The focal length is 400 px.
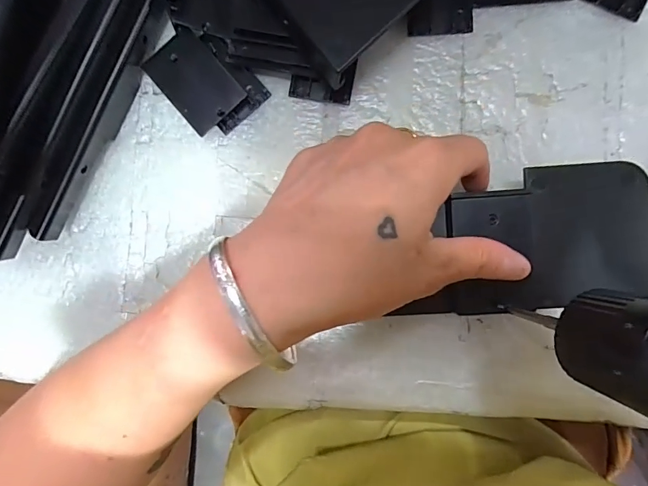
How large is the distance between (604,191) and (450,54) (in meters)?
0.109

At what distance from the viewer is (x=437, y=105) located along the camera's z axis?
0.744ft

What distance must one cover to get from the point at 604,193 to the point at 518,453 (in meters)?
0.164

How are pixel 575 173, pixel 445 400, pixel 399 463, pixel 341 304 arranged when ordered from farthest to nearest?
pixel 399 463, pixel 445 400, pixel 575 173, pixel 341 304

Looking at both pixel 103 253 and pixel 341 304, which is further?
pixel 103 253

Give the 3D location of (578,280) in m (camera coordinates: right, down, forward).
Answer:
(0.125, 0.018, 0.197)

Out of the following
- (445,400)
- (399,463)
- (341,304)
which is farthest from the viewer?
(399,463)

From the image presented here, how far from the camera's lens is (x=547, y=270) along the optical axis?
0.197 meters

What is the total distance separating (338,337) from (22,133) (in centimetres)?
18.4

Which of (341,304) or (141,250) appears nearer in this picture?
(341,304)

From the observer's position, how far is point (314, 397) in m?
0.226

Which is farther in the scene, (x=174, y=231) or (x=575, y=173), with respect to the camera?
(x=174, y=231)

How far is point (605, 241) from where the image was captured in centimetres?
19.8

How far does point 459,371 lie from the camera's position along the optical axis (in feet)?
0.722

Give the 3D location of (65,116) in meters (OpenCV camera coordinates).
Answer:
(-0.130, -0.064, 0.201)

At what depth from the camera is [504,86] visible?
0.736 ft

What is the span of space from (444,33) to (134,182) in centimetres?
19.9

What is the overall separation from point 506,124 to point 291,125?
12.2 cm

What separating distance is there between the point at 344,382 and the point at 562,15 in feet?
0.781

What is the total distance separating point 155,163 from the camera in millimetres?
236

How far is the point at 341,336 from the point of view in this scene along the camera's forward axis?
22.4 centimetres

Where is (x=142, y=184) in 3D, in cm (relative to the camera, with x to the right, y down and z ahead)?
(-10.7, -3.5, 23.7)

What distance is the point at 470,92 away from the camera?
0.743 feet
